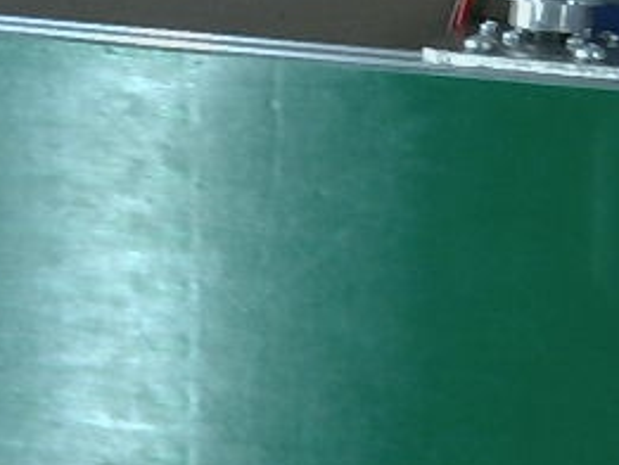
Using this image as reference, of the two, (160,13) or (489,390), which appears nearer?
(489,390)

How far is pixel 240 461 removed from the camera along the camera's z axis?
0.283m

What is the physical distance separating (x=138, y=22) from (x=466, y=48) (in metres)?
0.124

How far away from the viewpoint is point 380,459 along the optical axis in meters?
0.272

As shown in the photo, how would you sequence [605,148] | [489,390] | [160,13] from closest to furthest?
[605,148] < [489,390] < [160,13]

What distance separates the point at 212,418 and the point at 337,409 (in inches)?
1.31

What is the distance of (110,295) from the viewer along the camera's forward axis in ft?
0.928

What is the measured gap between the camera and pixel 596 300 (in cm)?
24.7

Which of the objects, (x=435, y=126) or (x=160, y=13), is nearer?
(x=435, y=126)

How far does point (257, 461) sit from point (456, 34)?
0.128 meters

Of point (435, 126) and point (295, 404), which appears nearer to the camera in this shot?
point (435, 126)

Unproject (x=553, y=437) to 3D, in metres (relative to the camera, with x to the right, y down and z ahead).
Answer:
(0.057, 0.048, 0.258)

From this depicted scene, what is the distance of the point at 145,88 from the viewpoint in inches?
10.48

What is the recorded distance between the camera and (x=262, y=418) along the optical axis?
0.278 m

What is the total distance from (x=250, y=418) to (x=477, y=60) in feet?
0.349

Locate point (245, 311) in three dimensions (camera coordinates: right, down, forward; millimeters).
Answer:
(-16, 19, 273)

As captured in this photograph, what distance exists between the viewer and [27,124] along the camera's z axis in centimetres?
27.8

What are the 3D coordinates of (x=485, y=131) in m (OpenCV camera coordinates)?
(0.039, -0.023, 0.244)

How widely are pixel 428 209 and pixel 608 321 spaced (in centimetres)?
4.8

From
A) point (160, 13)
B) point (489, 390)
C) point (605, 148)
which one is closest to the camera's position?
point (605, 148)

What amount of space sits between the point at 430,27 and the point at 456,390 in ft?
0.349

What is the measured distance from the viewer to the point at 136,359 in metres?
0.285

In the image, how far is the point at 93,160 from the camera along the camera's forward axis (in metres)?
0.275
